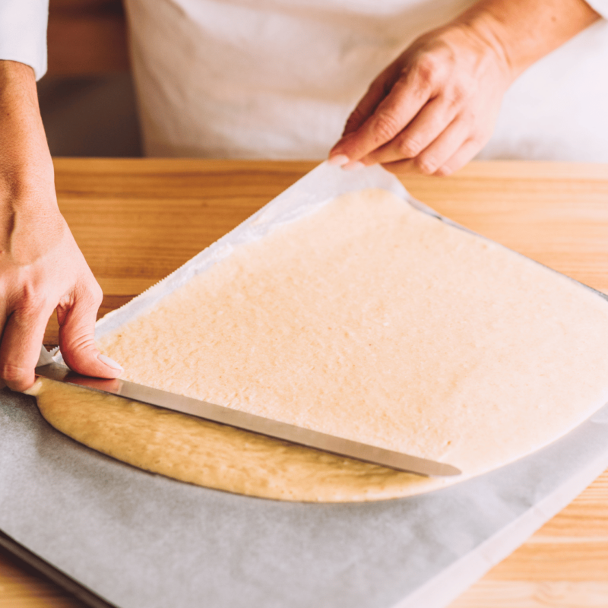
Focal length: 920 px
### Please tell me whether the serrated knife @ [245, 419] or the sheet of baking paper @ [259, 226] is farther from the camera.
The sheet of baking paper.

### Out of the spot at pixel [482, 17] and the spot at pixel [224, 335], which one is the farther away?
The spot at pixel [482, 17].

### i need the depth for the spot at pixel [517, 507]
48.5 cm.

### Between the spot at pixel [287, 357] and the serrated knife @ [245, 419], how far is it?
6.1 cm.

### distance camera the spot at pixel [287, 357]
55.9 cm.

